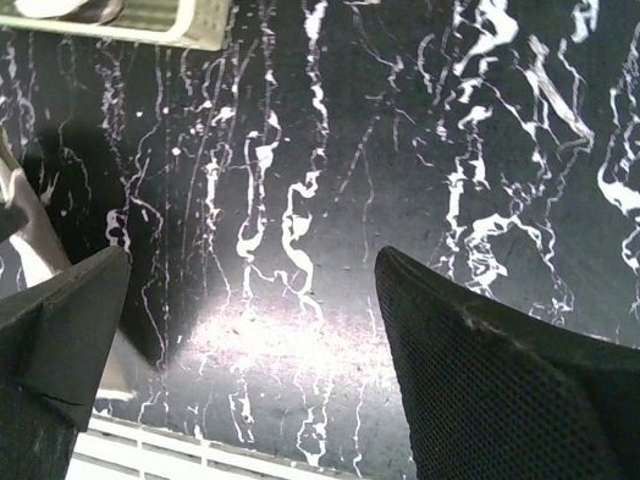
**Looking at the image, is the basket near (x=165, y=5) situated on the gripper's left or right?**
Left

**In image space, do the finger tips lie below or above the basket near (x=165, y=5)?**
Below

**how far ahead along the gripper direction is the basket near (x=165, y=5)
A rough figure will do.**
Approx. 0.29 m

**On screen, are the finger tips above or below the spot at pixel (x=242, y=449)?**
Above

